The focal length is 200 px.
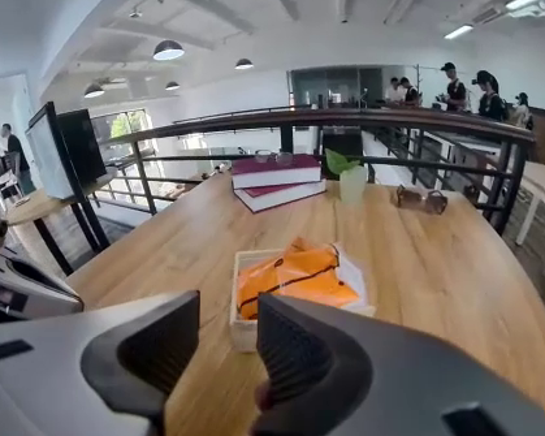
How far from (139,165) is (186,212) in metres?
1.24

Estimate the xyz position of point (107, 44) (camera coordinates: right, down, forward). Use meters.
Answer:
(-3.416, -3.782, 2.306)

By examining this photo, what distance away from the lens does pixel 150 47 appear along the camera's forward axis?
3235mm

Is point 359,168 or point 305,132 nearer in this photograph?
point 359,168

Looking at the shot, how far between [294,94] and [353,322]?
612.1 cm

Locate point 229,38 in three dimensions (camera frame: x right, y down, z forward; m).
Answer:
(-0.976, -5.069, 4.142)

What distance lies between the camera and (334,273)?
23.4cm

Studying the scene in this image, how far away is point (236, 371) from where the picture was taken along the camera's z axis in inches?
8.59

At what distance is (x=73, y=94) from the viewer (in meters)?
2.68

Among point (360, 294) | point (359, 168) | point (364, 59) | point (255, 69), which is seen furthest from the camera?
point (255, 69)

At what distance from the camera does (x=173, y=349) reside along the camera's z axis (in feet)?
0.24

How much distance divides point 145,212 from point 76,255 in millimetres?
849

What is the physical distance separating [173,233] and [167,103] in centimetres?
702.6

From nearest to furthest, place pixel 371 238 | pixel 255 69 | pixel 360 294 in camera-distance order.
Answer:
pixel 360 294 → pixel 371 238 → pixel 255 69

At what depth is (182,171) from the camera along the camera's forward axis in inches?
170.90

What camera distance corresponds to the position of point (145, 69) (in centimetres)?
401.3

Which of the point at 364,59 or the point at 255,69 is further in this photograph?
the point at 255,69

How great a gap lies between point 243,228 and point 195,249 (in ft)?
0.43

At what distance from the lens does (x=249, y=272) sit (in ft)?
0.82

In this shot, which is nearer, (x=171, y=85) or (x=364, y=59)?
(x=364, y=59)

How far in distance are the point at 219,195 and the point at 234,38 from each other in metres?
6.08

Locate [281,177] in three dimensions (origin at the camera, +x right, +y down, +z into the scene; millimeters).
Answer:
(28, -117, 571)

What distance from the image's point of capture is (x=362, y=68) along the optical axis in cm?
431.4
